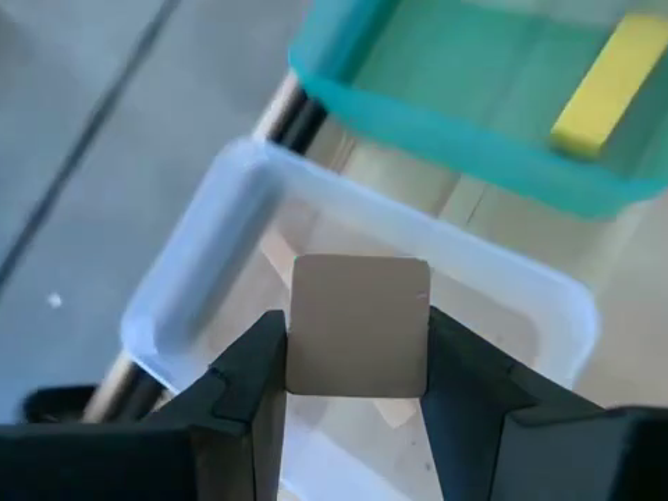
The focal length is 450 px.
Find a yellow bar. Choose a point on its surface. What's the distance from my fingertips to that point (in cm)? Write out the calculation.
Where the fingertips would meet: at (349, 333), depth ≈ 11.0 cm
Yellow bar: at (643, 35), depth ≈ 22.1 cm
Ahead = object depth - fingertip depth = 22.1 - 11.0 = 11.1 cm
Right of the fingertips ≈ 15.6 cm
Down from the fingertips ≈ -12.8 cm
Straight-line distance = √(ahead² + right² + down²) = √(11.1² + 15.6² + (-12.8)²) = 23.0 cm
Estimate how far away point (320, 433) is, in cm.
24.4
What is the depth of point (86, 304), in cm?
143.3
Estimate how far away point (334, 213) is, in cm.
26.8
